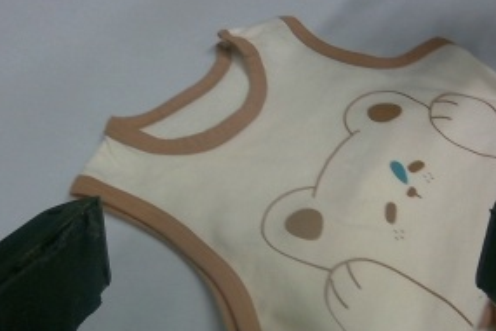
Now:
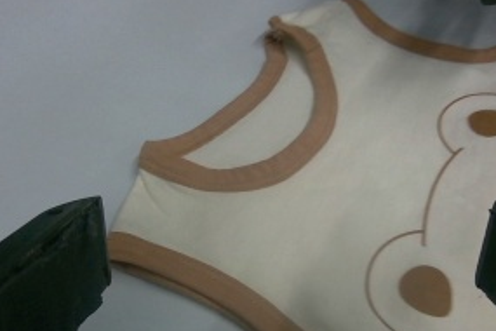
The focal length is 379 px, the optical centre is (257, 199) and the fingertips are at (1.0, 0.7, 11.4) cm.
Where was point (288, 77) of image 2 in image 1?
[230, 75]
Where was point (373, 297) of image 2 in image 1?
[265, 227]
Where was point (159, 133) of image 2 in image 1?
[122, 111]
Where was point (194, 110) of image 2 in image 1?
[152, 97]
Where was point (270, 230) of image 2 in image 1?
[197, 182]
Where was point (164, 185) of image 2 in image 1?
[122, 148]
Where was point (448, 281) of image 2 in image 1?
[322, 219]
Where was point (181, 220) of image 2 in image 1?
[132, 171]
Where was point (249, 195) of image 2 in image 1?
[185, 158]
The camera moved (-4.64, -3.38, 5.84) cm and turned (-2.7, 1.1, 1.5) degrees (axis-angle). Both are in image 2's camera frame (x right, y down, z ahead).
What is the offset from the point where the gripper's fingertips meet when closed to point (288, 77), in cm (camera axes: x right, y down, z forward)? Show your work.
In image 1: (230, 75)
Lens distortion: small
With the camera's turn undone = (230, 75) rotated by (2.7, -1.1, -1.5) degrees = (219, 56)
Parallax in x = 219 - 288 = -69 px
Pixels from centre = 219 - 257 = -38 px
Depth = (focal length × move right - pixels from centre × move ahead) / parallax = (379 × (-4.64) - (-38) × 5.84) / (-69) = (-1758.56 - (-221.92)) / (-69) = -1536.64 / (-69) = 22.3 cm
Right of the camera = (x - centre x) × depth / focal length = (288 - 257) × 22.3 / 379 = 1.8 cm
Down from the camera = (y - centre y) × depth / focal length = (77 - 199) × 22.3 / 379 = -7.2 cm
Offset = (right, down, depth) - fingertips = (1.8, -7.2, 22.3) - (1.0, 0.7, 11.4) = (0.8, -7.9, 10.9) cm
Is that point where the fingertips would close? no
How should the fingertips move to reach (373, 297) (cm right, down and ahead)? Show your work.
In image 1: (265, 227)
Lens distortion: small
With the camera's turn undone = (265, 227) rotated by (2.7, -1.1, -1.5) degrees = (258, 209)
Parallax in x = 258 - 373 = -115 px
Pixels from centre = 258 - 257 = 1 px
Depth = (focal length × move right - pixels from centre × move ahead) / parallax = (379 × (-4.64) - 1 × 5.84) / (-115) = (-1758.56 - 5.84) / (-115) = -1764.4 / (-115) = 15.3 cm
Right of the camera = (x - centre x) × depth / focal length = (373 - 257) × 15.3 / 379 = 4.7 cm
Down from the camera = (y - centre y) × depth / focal length = (297 - 199) × 15.3 / 379 = 4.0 cm
Offset = (right, down, depth) - fingertips = (4.7, 4.0, 15.3) - (1.0, 0.7, 11.4) = (3.7, 3.3, 3.9) cm
Is that point where the fingertips would close? no
